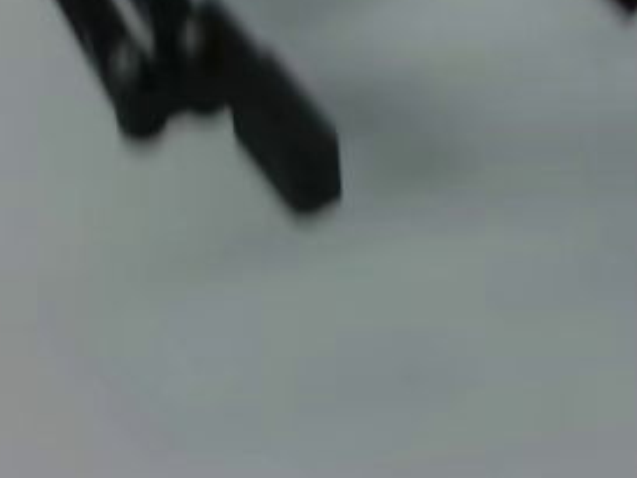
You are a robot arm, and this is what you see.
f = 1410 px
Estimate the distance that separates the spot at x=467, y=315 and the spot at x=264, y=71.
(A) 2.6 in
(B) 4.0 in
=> (B) 4.0 in
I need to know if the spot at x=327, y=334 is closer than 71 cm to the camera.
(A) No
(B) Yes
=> (B) Yes
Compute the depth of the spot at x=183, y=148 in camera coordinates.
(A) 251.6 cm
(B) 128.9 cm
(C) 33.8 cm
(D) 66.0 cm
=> (C) 33.8 cm
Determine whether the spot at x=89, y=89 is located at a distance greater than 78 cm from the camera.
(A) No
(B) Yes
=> (A) No
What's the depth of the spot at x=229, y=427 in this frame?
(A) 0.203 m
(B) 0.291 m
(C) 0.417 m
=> (B) 0.291 m
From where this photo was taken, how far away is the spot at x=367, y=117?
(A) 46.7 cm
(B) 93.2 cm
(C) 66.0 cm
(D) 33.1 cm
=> (D) 33.1 cm
